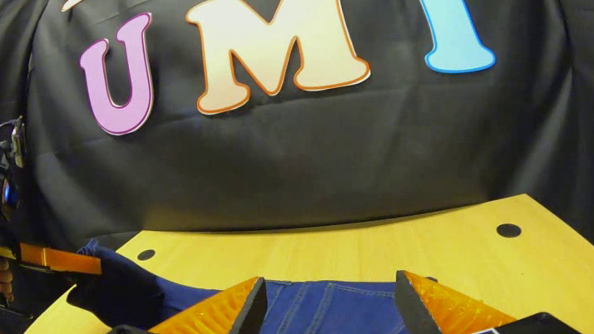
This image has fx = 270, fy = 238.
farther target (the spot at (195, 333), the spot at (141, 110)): the spot at (141, 110)
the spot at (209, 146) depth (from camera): 22.3in
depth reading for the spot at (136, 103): 21.5in
